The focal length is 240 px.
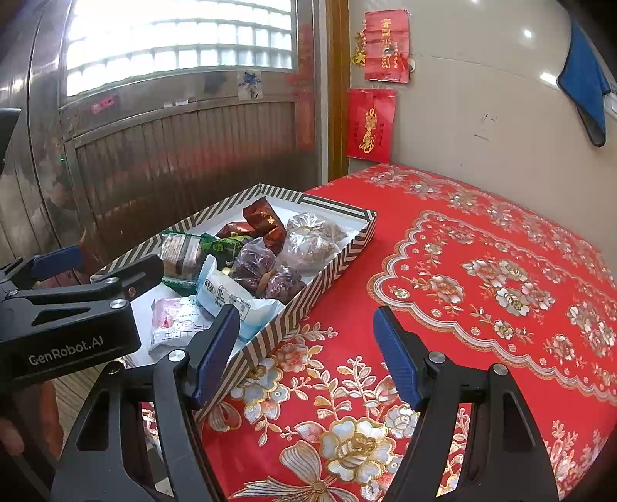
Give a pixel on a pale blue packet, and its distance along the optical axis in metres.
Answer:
(231, 297), 0.181 metres

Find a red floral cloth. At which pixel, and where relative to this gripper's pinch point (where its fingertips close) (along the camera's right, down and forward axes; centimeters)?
[482,278], offset (23.3, -0.2, 12.1)

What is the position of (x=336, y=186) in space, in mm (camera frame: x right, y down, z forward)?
(67, -144, 505)

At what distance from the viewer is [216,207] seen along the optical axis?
1.168ft

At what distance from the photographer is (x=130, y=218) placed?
0.407 m

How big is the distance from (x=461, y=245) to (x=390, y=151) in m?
0.520

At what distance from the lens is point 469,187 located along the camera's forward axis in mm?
552

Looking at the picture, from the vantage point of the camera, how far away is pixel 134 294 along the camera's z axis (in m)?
0.094

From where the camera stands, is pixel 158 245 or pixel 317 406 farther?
pixel 158 245

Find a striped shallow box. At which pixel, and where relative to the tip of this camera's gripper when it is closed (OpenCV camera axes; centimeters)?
(339, 266), offset (3.5, -2.2, 12.2)

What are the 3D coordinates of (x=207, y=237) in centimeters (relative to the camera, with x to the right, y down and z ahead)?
(-12.7, -1.9, 28.7)

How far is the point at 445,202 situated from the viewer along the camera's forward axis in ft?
1.468

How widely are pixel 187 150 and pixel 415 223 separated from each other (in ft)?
1.625

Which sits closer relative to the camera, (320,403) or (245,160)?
(320,403)

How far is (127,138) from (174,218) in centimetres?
22.3

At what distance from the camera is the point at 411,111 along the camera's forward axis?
0.602m

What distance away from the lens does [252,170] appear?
2.026 feet

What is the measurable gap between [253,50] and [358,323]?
665 mm

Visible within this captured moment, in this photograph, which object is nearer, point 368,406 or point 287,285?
point 368,406

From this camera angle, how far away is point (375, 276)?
0.265 meters

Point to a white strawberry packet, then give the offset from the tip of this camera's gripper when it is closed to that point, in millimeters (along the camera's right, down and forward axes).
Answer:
(173,320), offset (-123, 26, 61)
